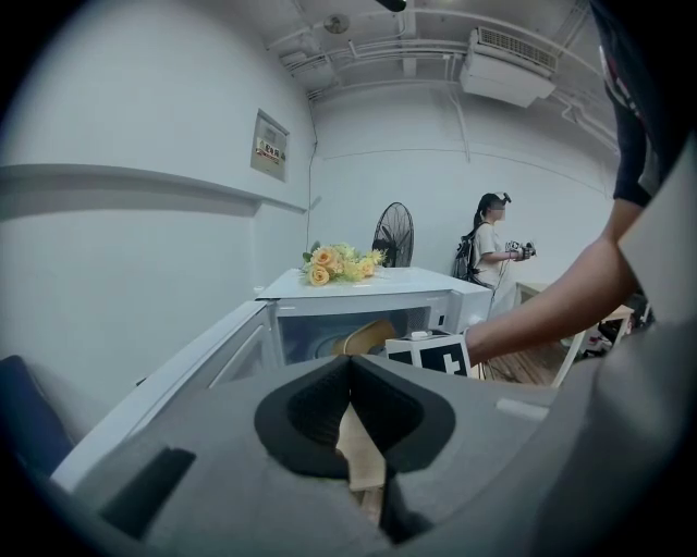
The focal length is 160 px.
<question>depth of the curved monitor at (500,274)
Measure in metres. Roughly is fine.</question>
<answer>Curved monitor not visible</answer>
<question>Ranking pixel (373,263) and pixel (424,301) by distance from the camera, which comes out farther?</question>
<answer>Pixel (373,263)</answer>
